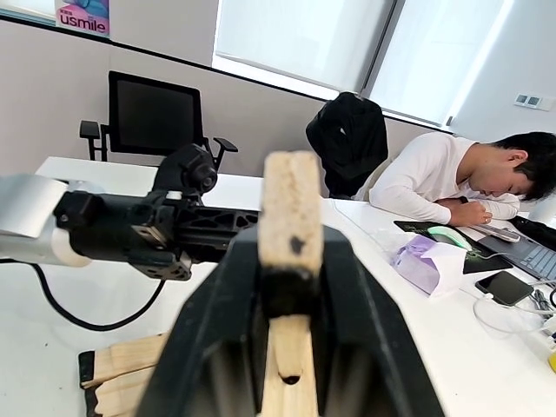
Depth reading at the crossbar @ (291,195), in centimetres?
The distance between the lens and the crossbar @ (291,195) is 7.0 cm.

Depth reading at the surface at (281,264), in centimetres?
The distance between the lens and the surface at (281,264) is 6.3 cm.

Depth reading at the surface at (489,380), in centimetres?
The distance between the lens and the surface at (489,380) is 39.9 cm.

Depth reading at the surface at (269,263), in centimetres?
The distance between the lens and the surface at (269,263) is 6.4 cm.

Depth reading at the surface at (531,267), in centimetres?
The distance between the lens and the surface at (531,267) is 82.7 cm.

Depth reading at the surface at (539,384), in centimetres?
The distance between the lens and the surface at (539,384) is 41.7 cm.

